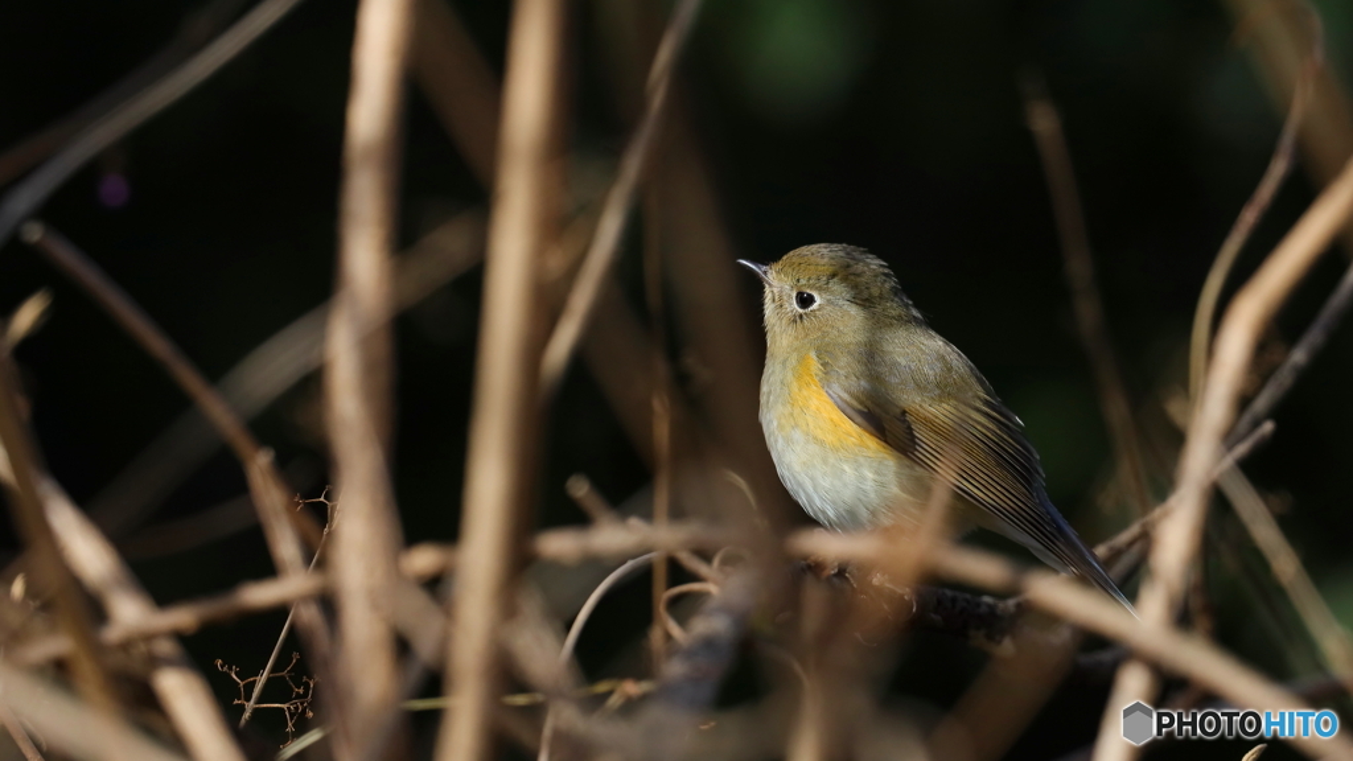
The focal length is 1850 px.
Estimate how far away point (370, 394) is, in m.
0.20
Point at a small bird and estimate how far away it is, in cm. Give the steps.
Position in the image: (893, 412)
Edges: (739, 263), (1129, 609)
Apparent span = √((1129 - 739)² + (609 - 263)²) = 521 px
True span ≈ 12.5 cm
Depth = focal length × true span / apparent span = 1850 × 12.5 / 521 = 44.4 cm
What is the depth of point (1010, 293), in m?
0.57
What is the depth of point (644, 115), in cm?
20.4
